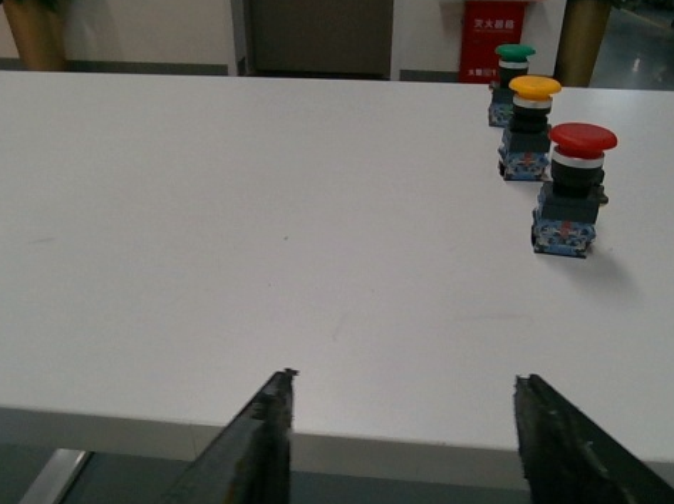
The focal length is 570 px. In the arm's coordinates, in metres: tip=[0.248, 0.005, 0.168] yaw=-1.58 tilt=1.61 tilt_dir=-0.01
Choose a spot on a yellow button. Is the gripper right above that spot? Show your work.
Yellow button: pixel (530, 128)
Spot straight below the gripper: below the picture
Error right in the picture ≈ 0.133 m
Error up in the picture ≈ 0.369 m
Picture right, in the arm's axes = (cos(yaw), sin(yaw)) = (cos(-1.58), sin(-1.58)) = (-0.009, -1.000)
Picture up, in the arm's axes = (-sin(yaw), cos(yaw)) = (1.000, -0.009)
Move = error right * picture right + error up * picture up = 0.133 * (-0.009, -1.000) + 0.369 * (1.000, -0.009) = (0.368, -0.136) m
Goal = tip + move = (0.248, 0.005) + (0.368, -0.136) = (0.616, -0.131) m
Distance to move = sqrt(0.368^2 + (-0.136)^2) = 0.392 m
Lined up (within 0.02 m)? 0.392 >= 0.02, so no
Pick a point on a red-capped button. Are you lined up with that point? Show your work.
Red-capped button: pixel (572, 188)
Spot straight below the gripper: below the picture
Error right in the picture ≈ 0.123 m
Error up in the picture ≈ 0.244 m
Picture right, in the arm's axes = (cos(yaw), sin(yaw)) = (cos(-1.58), sin(-1.58)) = (-0.009, -1.000)
Picture up, in the arm's axes = (-sin(yaw), cos(yaw)) = (1.000, -0.009)
Move = error right * picture right + error up * picture up = 0.123 * (-0.009, -1.000) + 0.244 * (1.000, -0.009) = (0.243, -0.125) m
Goal = tip + move = (0.248, 0.005) + (0.243, -0.125) = (0.491, -0.120) m
Distance to move = sqrt(0.243^2 + (-0.125)^2) = 0.273 m
Lined up (within 0.02 m)? 0.273 >= 0.02, so no
